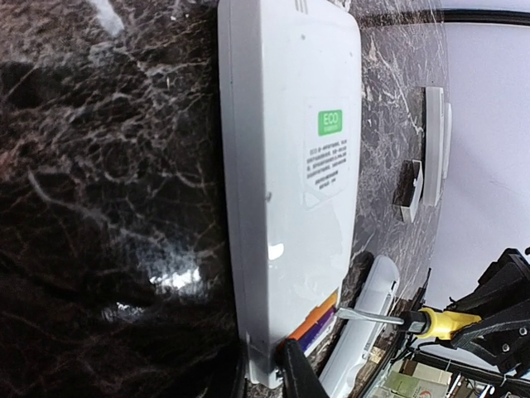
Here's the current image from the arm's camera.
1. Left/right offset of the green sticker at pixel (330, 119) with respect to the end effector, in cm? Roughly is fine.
2 centimeters right.
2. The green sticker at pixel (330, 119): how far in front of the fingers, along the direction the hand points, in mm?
18 millimeters.
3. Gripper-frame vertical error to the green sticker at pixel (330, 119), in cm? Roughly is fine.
8 centimeters up.
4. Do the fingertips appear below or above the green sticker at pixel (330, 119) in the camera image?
Below.
